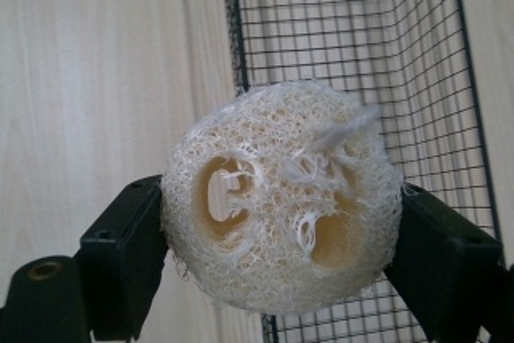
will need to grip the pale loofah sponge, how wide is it Roughly 54 mm.
